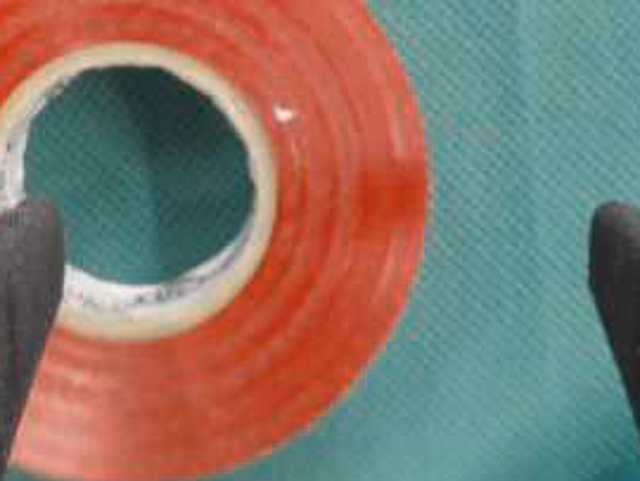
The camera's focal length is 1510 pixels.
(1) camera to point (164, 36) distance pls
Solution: 7.0 in.
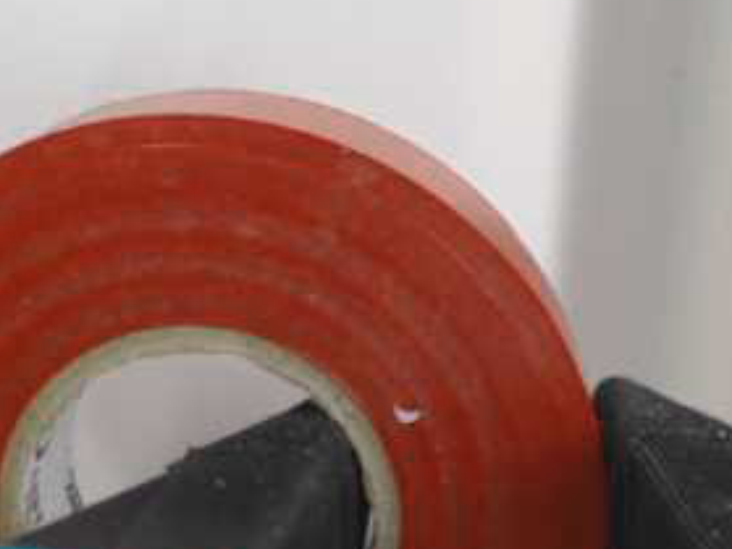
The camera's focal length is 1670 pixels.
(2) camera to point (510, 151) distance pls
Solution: 7.4 in.
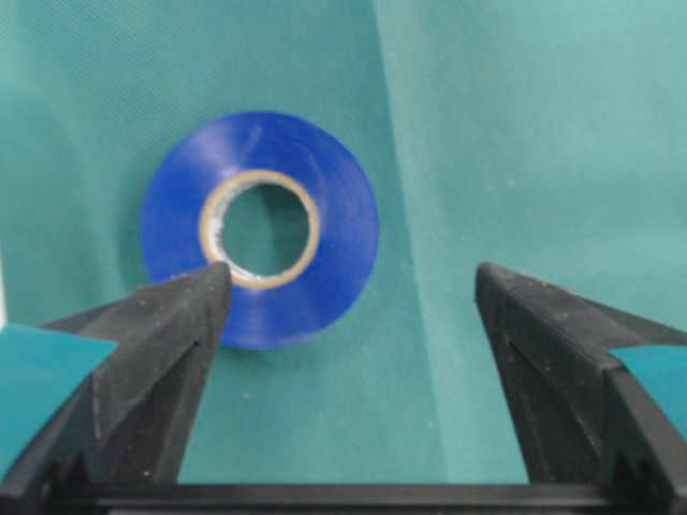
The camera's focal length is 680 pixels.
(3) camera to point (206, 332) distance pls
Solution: 5.8 in.
